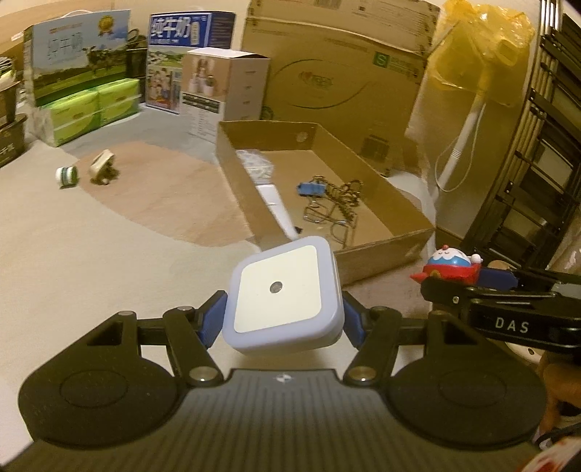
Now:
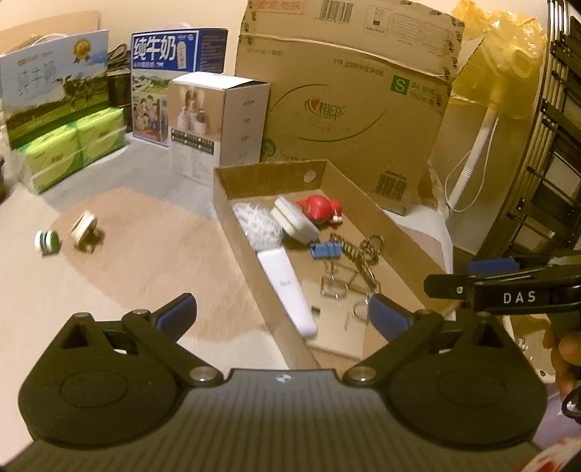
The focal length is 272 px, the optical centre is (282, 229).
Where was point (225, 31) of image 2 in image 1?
[234, 15]
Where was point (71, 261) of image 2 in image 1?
[87, 191]
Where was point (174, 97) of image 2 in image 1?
[187, 65]
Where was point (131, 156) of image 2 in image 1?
[143, 120]
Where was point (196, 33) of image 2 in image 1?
[209, 14]
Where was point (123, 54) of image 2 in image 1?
[135, 38]
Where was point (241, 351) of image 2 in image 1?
[230, 254]
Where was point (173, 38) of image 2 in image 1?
[188, 19]
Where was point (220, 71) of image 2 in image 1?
[228, 47]
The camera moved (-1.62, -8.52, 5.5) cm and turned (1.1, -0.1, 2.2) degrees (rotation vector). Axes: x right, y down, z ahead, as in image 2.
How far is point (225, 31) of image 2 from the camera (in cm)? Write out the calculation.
Match in image 1: (234, 15)
Lens distortion: too large to triangulate
Depth by eye ≈ 43.8 cm
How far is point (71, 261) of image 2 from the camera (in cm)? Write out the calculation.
Match in image 1: (87, 191)
Lens distortion: too large to triangulate
Depth by eye ≈ 28.3 cm
